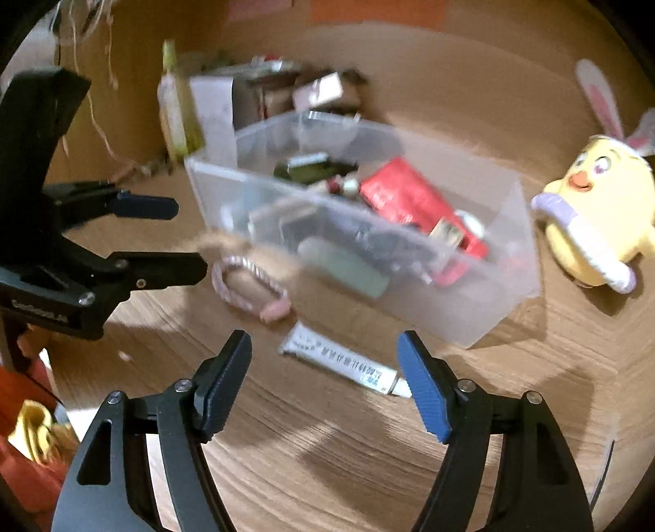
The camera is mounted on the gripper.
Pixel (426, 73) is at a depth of 9.4 in.
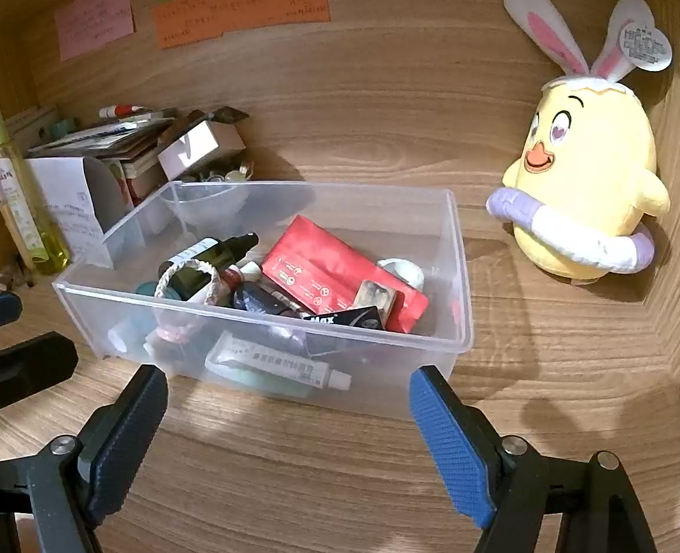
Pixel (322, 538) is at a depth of 5.6 in.
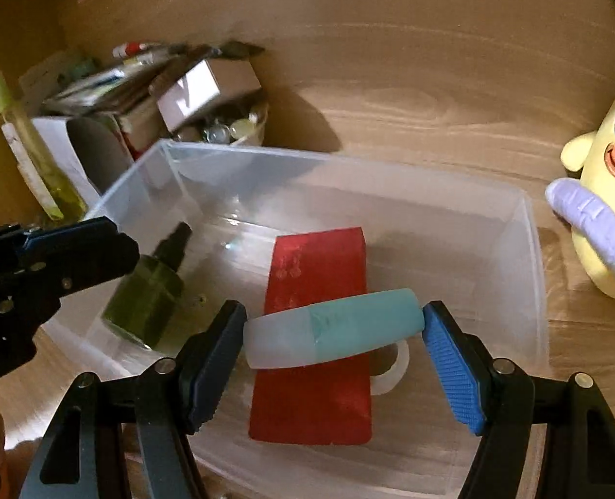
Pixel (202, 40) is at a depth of 9.4 in.
